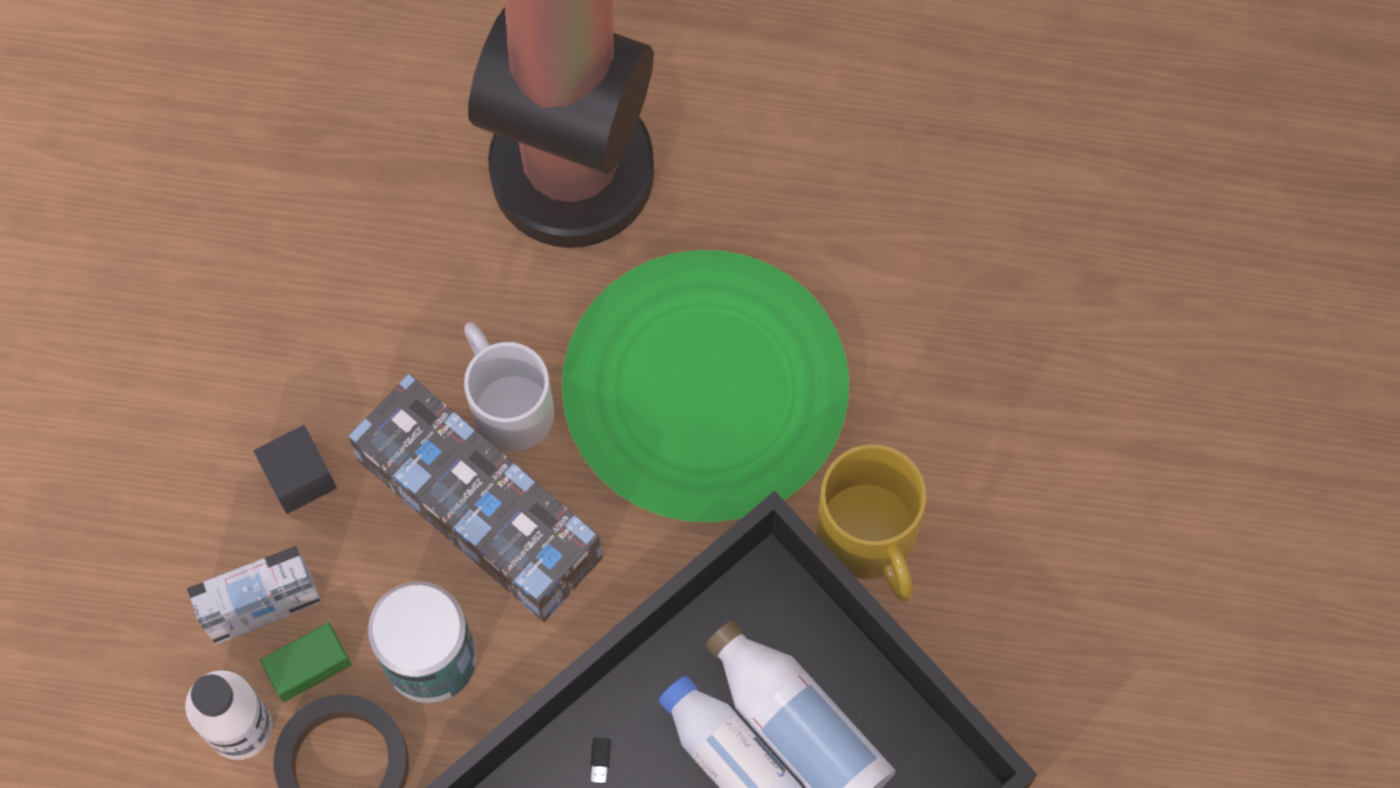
**What is the longest dimension of the box seen at 476,497, in feet?**
Probably 0.7ft.

